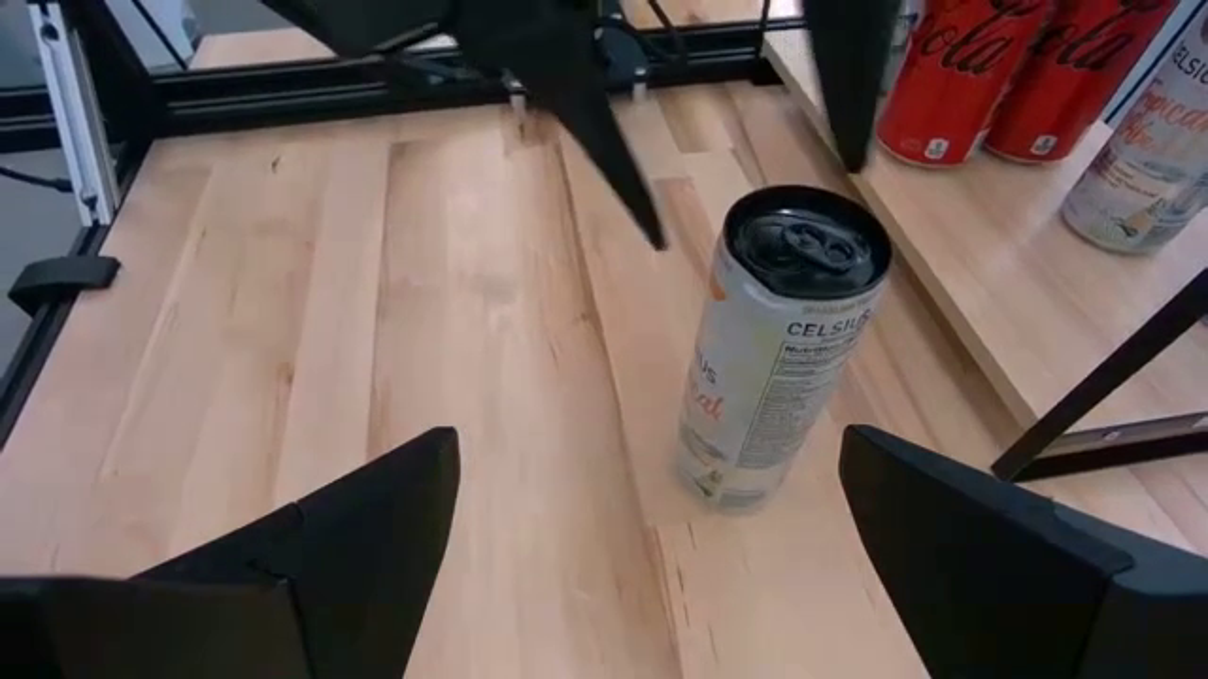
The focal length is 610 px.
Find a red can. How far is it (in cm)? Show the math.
Position in the image: (974, 34)
Edge pixels: (911, 43), (1002, 93)
Span in the image = sqrt((1002 - 911)^2 + (93 - 43)^2) = 104 px
Physical span ≈ 6.0 cm
Depth = focal length * physical span / span in the image = 610 * 6.0 / 104 = 35.2 cm
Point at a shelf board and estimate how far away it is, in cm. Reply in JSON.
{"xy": [1042, 298], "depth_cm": 33.2}
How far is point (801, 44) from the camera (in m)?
0.512
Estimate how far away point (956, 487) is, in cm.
7.8
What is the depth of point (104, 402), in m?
0.348
